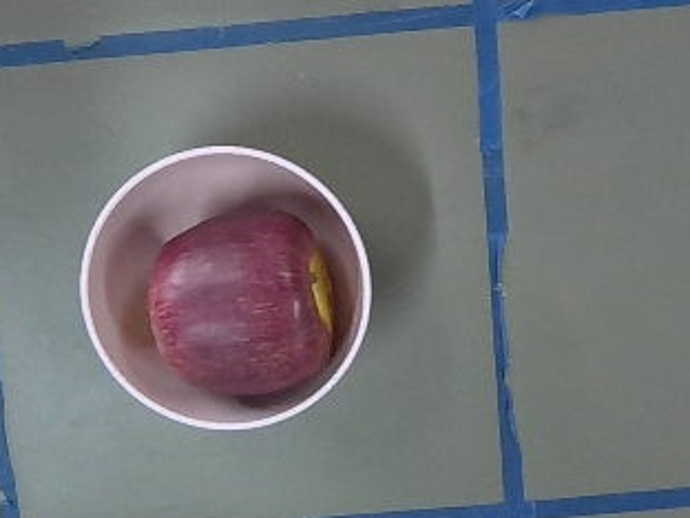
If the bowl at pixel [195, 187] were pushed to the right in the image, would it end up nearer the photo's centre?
Yes.
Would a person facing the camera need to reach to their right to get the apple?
Yes.
